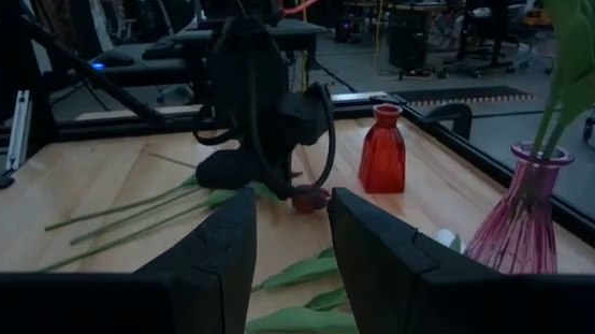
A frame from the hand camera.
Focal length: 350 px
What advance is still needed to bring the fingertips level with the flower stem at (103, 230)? Projected onto the approach axis, the distance from the fingertips to the flower stem at (103, 230) comes to 254 millimeters.
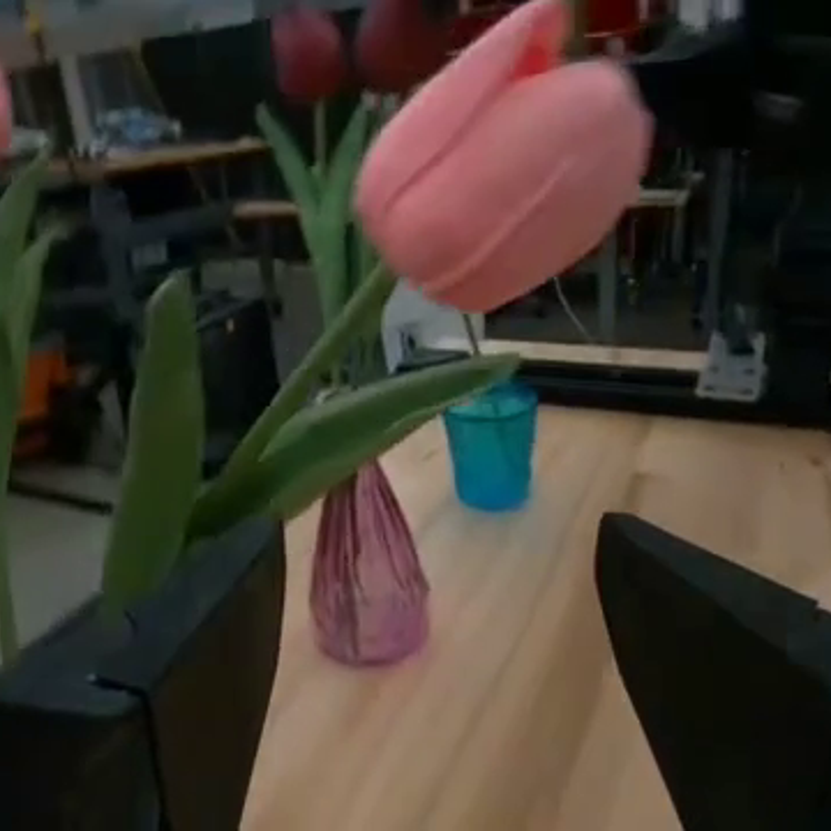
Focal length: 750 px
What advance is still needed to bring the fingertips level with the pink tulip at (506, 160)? Projected onto the approach axis, the distance from the fingertips to the pink tulip at (506, 160) comes to 17 millimeters.
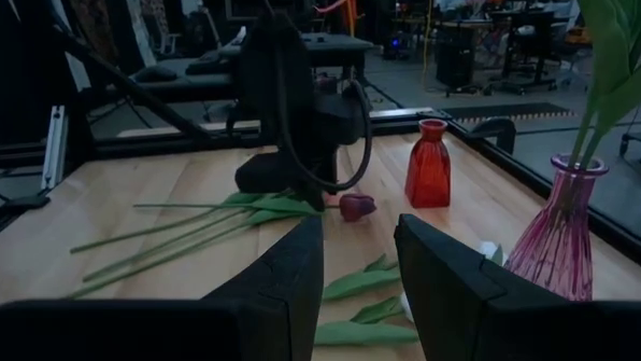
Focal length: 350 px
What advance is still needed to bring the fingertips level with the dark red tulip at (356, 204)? Projected onto the approach axis, the distance from the fingertips to the dark red tulip at (356, 204) comes to 297 millimeters.
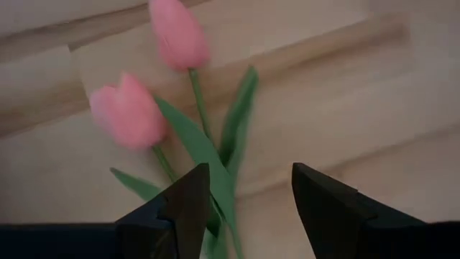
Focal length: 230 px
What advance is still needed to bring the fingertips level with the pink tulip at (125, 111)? Projected onto the approach axis, the distance from the fingertips to the pink tulip at (125, 111) comes to 38 millimeters.
